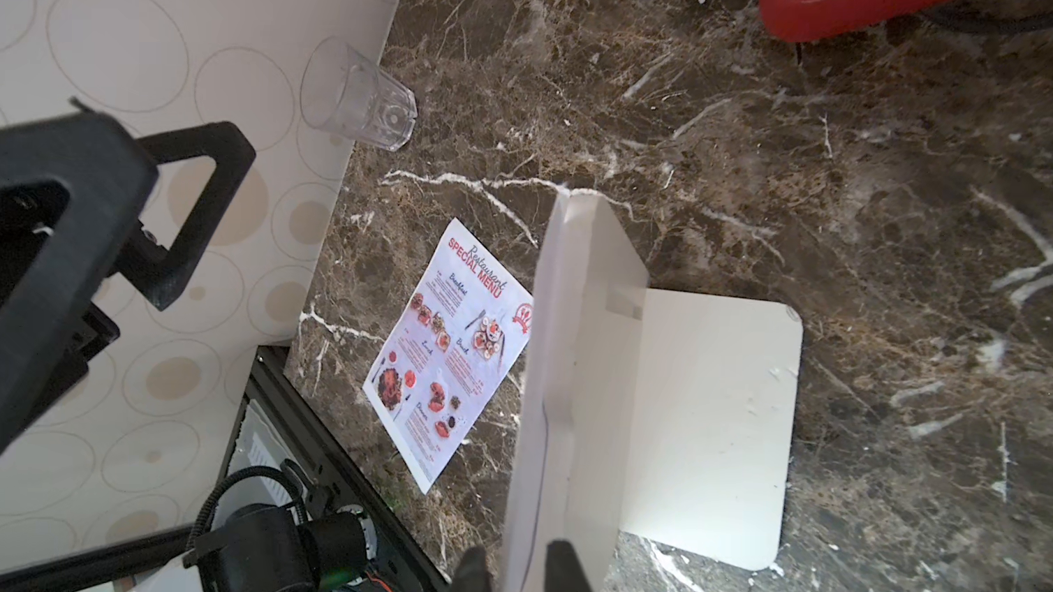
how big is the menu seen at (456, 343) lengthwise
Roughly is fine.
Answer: Maybe 21 cm.
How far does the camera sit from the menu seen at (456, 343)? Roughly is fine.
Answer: Estimated at 44 cm.
